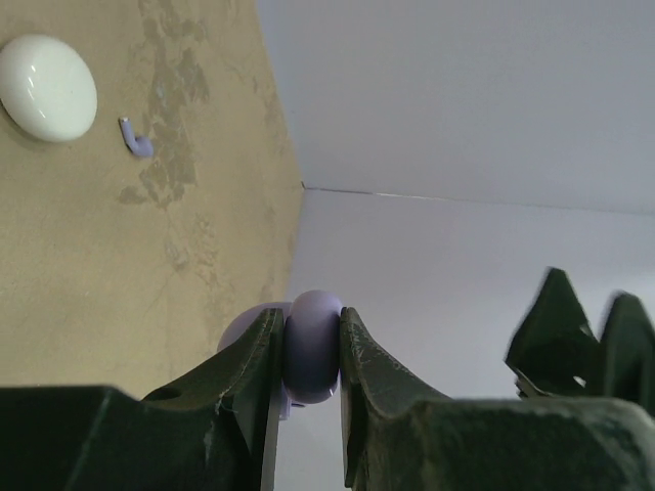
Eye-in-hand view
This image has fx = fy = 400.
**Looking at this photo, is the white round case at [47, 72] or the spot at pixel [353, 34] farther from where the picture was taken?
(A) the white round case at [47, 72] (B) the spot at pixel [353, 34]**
B

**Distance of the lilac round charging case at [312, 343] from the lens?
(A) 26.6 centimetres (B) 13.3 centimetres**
B

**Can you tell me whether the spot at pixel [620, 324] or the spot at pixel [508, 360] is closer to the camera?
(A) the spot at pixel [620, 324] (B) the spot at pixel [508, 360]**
A

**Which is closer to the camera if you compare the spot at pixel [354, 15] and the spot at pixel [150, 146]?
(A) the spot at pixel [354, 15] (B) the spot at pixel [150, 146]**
B

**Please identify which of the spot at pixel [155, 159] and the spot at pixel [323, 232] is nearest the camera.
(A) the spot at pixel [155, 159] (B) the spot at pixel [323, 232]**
A

